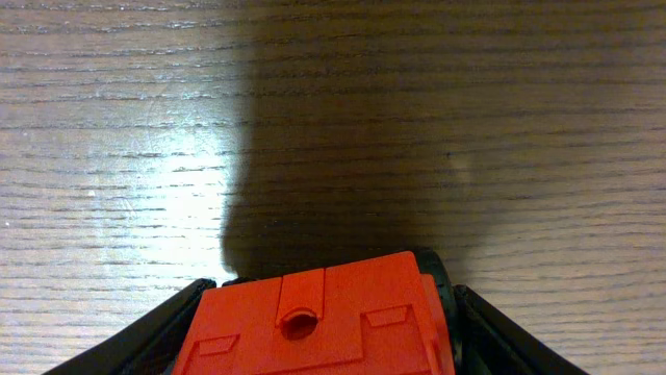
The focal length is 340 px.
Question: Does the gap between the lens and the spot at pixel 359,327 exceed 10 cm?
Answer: no

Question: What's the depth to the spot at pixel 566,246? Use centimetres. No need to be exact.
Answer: 10 cm

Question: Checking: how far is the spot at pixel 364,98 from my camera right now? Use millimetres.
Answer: 83 mm

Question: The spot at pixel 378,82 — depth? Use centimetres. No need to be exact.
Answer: 8 cm

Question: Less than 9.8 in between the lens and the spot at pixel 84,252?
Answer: yes

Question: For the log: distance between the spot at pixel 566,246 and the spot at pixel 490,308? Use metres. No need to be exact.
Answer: 0.05 m

